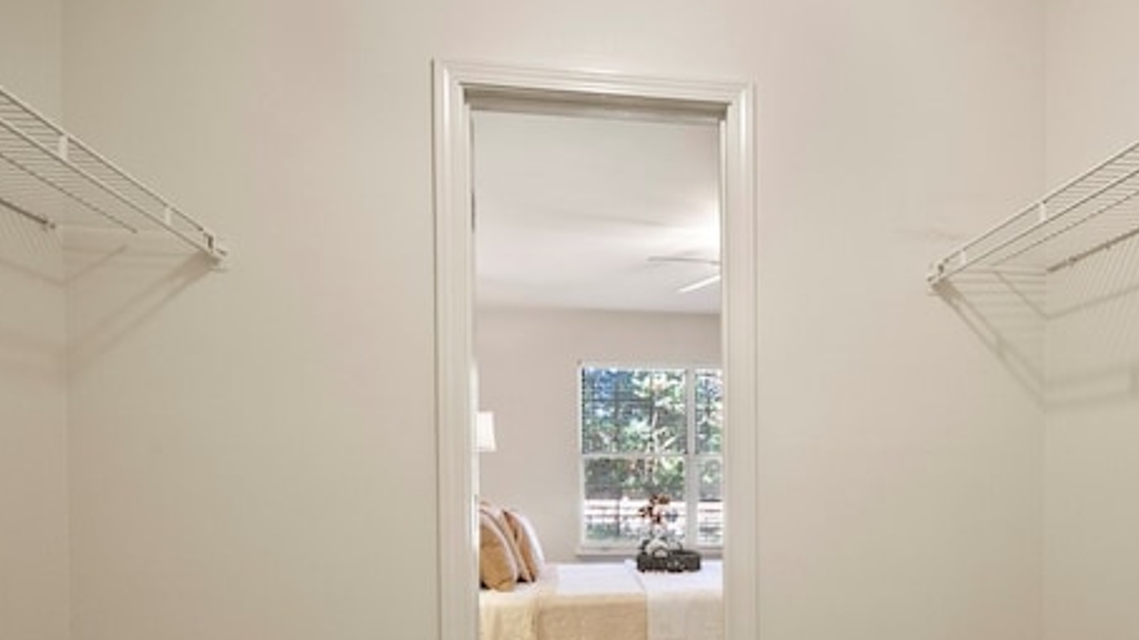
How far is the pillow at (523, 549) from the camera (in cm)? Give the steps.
Opposite edges: (511, 510), (537, 581)
True size: about 40.9 cm
Size in pixels = sqrt((537 - 511)^2 + (581 - 510)^2) = 76 px
Focal length: about 770 px
Depth = focal length * true size / size in pixels = 770 * 40.9 / 76 = 414.4 cm
